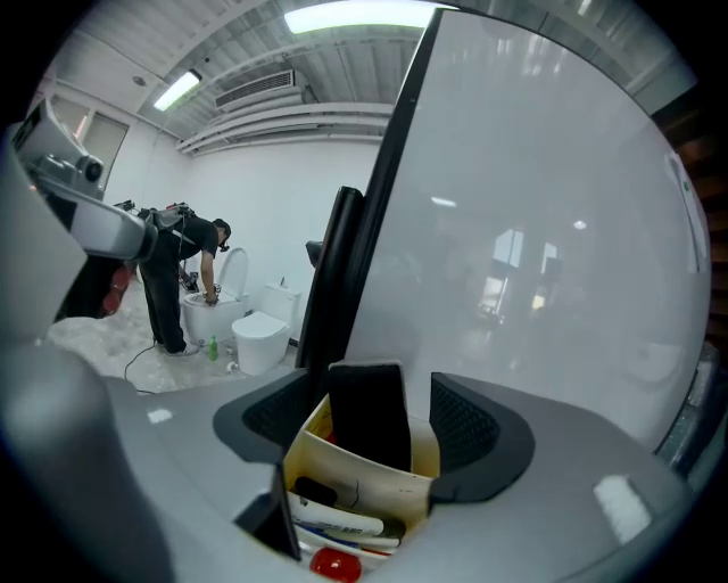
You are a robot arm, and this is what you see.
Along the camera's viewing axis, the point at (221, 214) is 2.141 metres out.
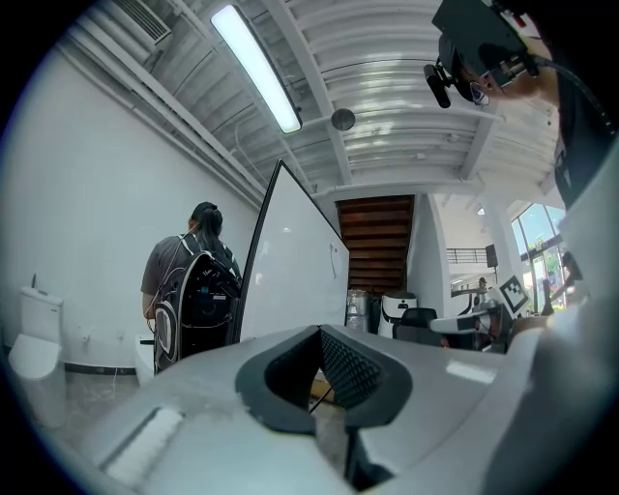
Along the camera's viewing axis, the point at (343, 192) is 1.918 metres out.
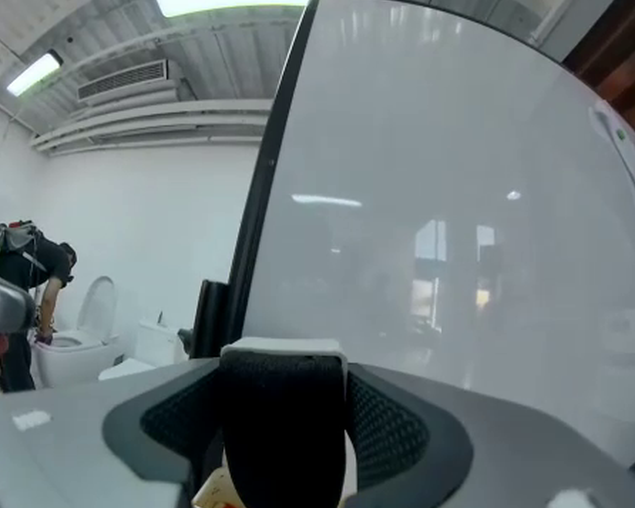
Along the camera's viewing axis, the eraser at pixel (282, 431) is 0.069 metres out.
